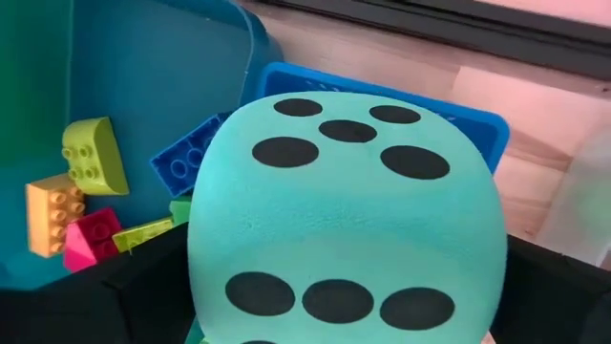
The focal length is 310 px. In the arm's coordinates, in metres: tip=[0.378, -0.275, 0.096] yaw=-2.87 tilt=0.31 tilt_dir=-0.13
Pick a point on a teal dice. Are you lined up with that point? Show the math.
Teal dice: at (348, 237)
Where the gripper would land: (335, 225)
Offset right in the image: about 0.010 m
Offset up in the image: about 0.014 m, after correcting for the viewing angle (in raw pixels, the point is below the landing spot)
Image right, in the arm's axes = (cos(yaw), sin(yaw)) = (cos(-2.87), sin(-2.87)) = (-0.963, -0.268)
Image up, in the arm's axes = (-sin(yaw), cos(yaw)) = (0.268, -0.963)
Move = offset right * image right + offset up * image up = 0.010 * (-0.963, -0.268) + 0.014 * (0.268, -0.963) = (-0.006, -0.016) m
Target = tip + move = (0.378, -0.275) + (-0.006, -0.016) = (0.372, -0.291) m
Length of the move = sqrt((-0.006)^2 + (-0.016)^2) = 0.017 m
Lined up (within 0.02 m)? 0.017 < 0.02, so yes
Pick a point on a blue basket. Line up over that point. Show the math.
Blue basket: at (287, 77)
Where the gripper would land: (335, 225)
Offset right in the image: about -0.033 m
Offset up in the image: about 0.053 m
Image right, in the arm's axes = (cos(yaw), sin(yaw)) = (cos(-2.87), sin(-2.87)) = (-0.963, -0.268)
Image up, in the arm's axes = (-sin(yaw), cos(yaw)) = (0.268, -0.963)
Move = offset right * image right + offset up * image up = -0.033 * (-0.963, -0.268) + 0.053 * (0.268, -0.963) = (0.046, -0.042) m
Target = tip + move = (0.378, -0.275) + (0.046, -0.042) = (0.424, -0.317) m
Length of the move = sqrt(0.046^2 + (-0.042)^2) = 0.062 m
Lined up already (within 0.02 m)? 0.062 >= 0.02, so no
